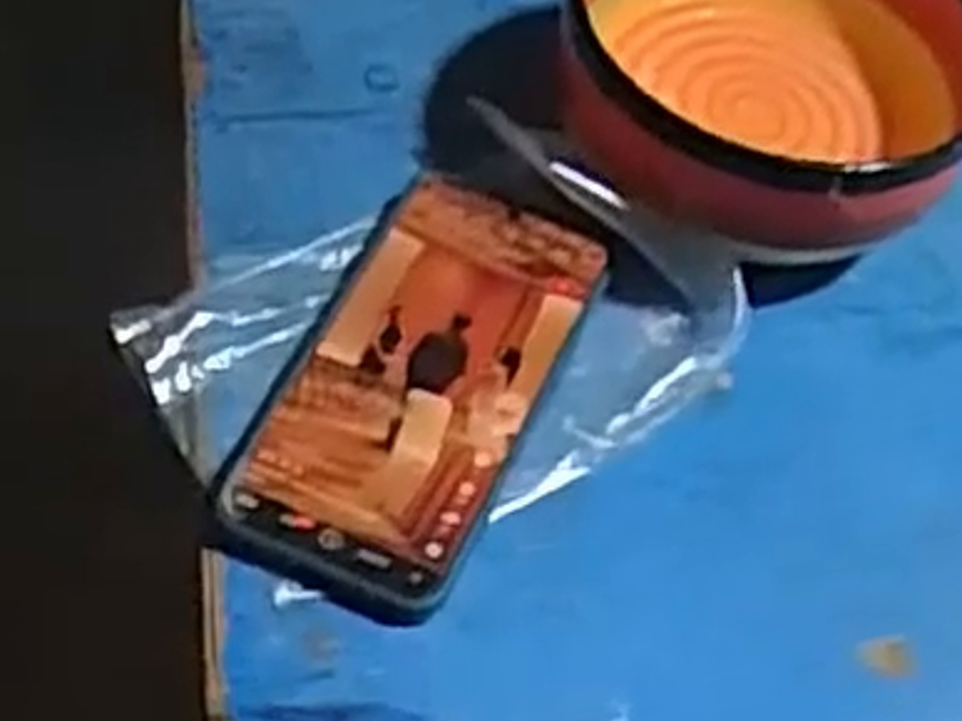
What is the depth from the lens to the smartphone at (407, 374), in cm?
54.1
